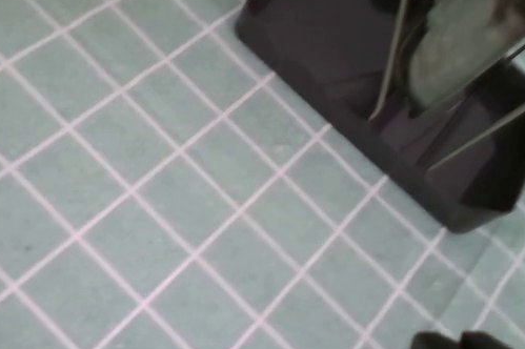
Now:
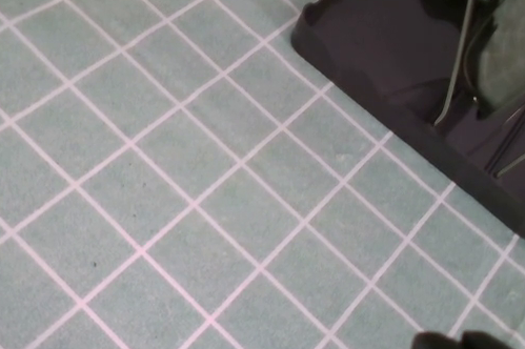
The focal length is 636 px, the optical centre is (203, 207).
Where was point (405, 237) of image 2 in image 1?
[337, 227]
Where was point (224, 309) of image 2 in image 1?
[157, 294]
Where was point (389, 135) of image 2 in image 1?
[327, 127]
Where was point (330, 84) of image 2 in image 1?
[272, 74]
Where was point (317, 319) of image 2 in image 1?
[248, 305]
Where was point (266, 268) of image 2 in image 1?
[201, 255]
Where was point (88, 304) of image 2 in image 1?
[21, 287]
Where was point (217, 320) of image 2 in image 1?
[150, 305]
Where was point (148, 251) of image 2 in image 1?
[84, 236]
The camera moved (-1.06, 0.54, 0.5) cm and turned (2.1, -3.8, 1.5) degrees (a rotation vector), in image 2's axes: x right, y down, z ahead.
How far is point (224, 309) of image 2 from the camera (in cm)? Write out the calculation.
Match in image 1: (157, 294)
Lens distortion: small
Corrected for the turn = (157, 294) rotated by (-2.1, 3.8, -1.5) degrees = (202, 318)
Parallax in x = 202 - 224 = -22 px
Pixels from centre = 202 - 203 = -1 px
Depth = (focal length · move right - pixels from centre · move ahead) / parallax = (636 · (-1.06) - (-1) · 0.5) / (-22) = (-674.16 - (-0.5)) / (-22) = -673.66 / (-22) = 30.6 cm
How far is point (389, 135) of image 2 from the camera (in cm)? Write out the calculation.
Match in image 1: (327, 127)
Lens distortion: small
Corrected for the turn = (327, 127) rotated by (-2.1, 3.8, -1.5) degrees = (369, 146)
Parallax in x = 369 - 389 = -20 px
Pixels from centre = 369 - 203 = 166 px
Depth = (focal length · move right - pixels from centre · move ahead) / parallax = (636 · (-1.06) - 166 · 0.5) / (-20) = (-674.16 - 83) / (-20) = -757.16 / (-20) = 37.9 cm
